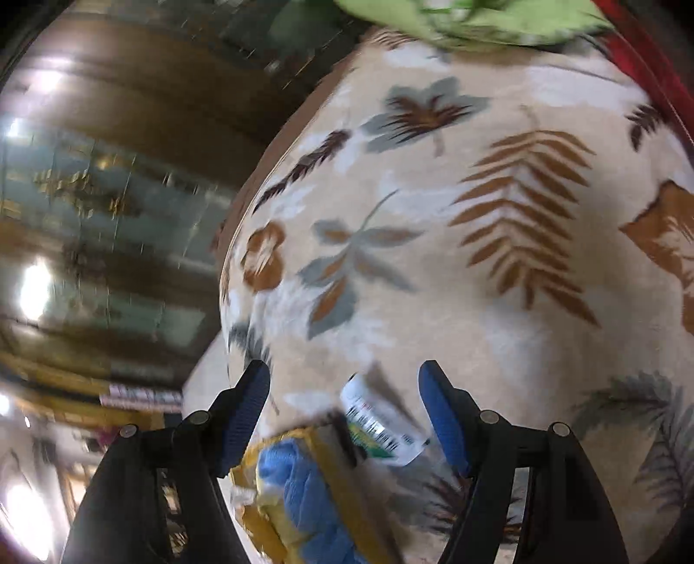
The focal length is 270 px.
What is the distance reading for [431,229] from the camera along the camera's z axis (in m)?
0.21

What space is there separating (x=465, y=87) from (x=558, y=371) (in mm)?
275

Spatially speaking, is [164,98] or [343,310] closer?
[343,310]

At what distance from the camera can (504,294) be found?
0.536 feet

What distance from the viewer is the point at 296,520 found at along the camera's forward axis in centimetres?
15.9

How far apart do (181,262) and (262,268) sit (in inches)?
37.68

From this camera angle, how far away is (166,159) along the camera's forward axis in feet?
2.22

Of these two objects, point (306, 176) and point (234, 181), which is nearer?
point (306, 176)

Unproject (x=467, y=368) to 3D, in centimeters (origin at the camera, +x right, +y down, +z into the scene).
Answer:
(8.7, 5.3, 17.1)

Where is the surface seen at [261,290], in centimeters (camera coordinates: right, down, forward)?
(-11.2, -0.4, 35.2)

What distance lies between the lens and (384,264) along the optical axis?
227 mm

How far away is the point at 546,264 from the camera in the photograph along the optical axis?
145 mm

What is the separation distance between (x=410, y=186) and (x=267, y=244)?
0.22 m

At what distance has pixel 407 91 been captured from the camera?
252 millimetres

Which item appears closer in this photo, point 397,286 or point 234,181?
point 397,286

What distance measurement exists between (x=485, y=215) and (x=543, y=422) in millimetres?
157

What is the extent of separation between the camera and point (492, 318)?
0.17m

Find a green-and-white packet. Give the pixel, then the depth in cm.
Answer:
[373, 425], 18.6 cm
